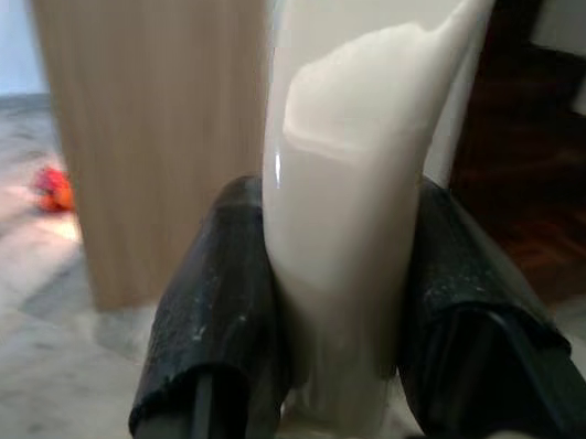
Operator: Tell me the distance between the camera and the spot at pixel (x=267, y=269).
A: 117 millimeters
B: 62 millimeters
Robot: B
Operator: Give me the range from the camera to the spot at pixel (x=97, y=63).
A: 826 millimeters
B: 381 millimeters
C: 1217 millimeters
D: 561 millimeters
Robot: A
Operator: camera to the spot at pixel (x=40, y=391) longer than camera to the spot at pixel (x=326, y=394)?
A: Yes
B: No
Robot: A
Operator: depth of the spot at pixel (x=8, y=311)
A: 1141 millimeters
B: 1820 millimeters
Robot: A
Operator: How far does the camera sit from the spot at pixel (x=106, y=232)?
A: 605 millimeters
B: 1021 millimeters
C: 213 millimeters
D: 359 millimeters
Robot: B
Operator: What's the depth of the spot at pixel (x=360, y=394) in this frame?
A: 15 millimeters
B: 72 millimeters
C: 7 millimeters
D: 33 millimeters
Robot: B
